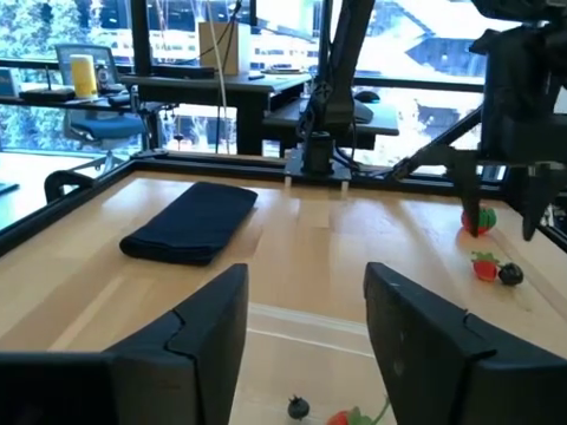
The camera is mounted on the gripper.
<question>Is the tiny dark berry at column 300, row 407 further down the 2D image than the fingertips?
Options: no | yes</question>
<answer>yes</answer>
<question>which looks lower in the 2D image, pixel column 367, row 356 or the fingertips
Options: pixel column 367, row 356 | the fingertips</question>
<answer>pixel column 367, row 356</answer>
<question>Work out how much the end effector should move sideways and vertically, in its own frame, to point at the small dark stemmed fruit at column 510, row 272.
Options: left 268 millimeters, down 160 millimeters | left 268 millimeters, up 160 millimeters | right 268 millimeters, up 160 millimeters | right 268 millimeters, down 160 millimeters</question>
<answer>right 268 millimeters, down 160 millimeters</answer>
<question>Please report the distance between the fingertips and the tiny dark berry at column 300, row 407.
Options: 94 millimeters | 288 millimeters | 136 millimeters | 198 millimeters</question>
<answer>198 millimeters</answer>
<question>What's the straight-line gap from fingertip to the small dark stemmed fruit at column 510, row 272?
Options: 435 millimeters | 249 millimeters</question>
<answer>435 millimeters</answer>
